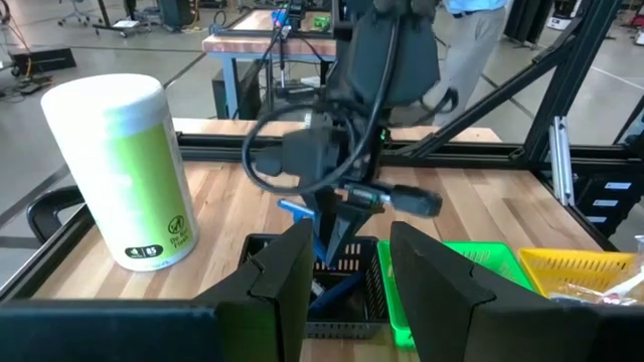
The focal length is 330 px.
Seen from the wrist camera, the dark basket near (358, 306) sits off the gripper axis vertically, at twenty centimetres down.
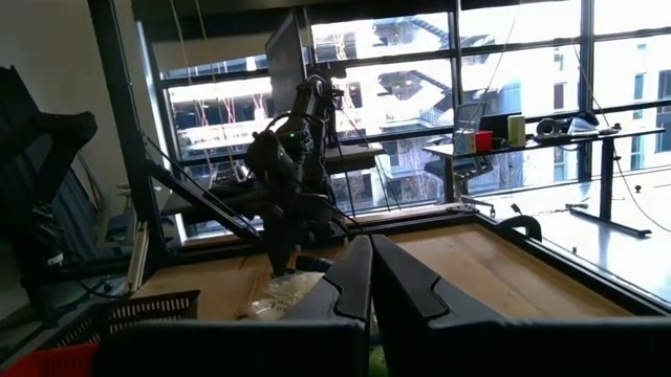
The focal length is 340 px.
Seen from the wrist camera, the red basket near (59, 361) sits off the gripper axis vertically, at twenty-five centimetres down.
